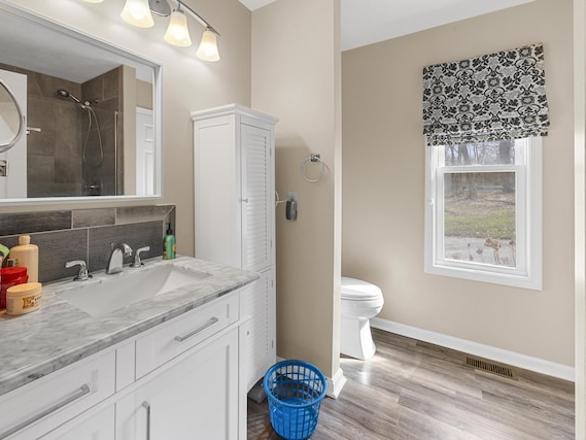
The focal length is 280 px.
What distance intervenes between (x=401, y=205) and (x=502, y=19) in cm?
156

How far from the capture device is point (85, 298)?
3.50 ft

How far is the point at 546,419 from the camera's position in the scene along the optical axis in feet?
5.47

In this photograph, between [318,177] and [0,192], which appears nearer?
[0,192]

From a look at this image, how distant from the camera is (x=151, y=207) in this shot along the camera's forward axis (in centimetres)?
146

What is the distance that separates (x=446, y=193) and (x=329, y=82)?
4.74ft

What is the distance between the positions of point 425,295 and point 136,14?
276cm

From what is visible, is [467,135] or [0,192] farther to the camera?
[467,135]

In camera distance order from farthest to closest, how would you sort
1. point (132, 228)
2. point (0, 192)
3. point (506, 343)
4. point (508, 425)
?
point (506, 343), point (508, 425), point (132, 228), point (0, 192)

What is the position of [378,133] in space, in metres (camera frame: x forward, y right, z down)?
(2.69, 0.80, -0.81)

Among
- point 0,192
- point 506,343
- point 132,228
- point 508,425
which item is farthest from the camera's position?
point 506,343

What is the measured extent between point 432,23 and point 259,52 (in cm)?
147

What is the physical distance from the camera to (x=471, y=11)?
223cm

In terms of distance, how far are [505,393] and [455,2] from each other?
2.76 metres

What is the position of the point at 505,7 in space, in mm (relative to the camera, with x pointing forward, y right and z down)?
(2158, 1578, -1582)

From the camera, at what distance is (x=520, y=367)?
2.18 m

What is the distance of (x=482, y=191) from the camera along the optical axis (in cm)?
237

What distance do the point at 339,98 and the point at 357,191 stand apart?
113 centimetres

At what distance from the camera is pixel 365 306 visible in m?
2.16

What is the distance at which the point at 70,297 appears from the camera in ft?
3.34

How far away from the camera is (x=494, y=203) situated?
7.65 feet

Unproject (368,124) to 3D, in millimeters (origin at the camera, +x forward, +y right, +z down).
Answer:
(2734, 716, -918)

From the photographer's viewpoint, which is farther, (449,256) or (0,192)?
(449,256)
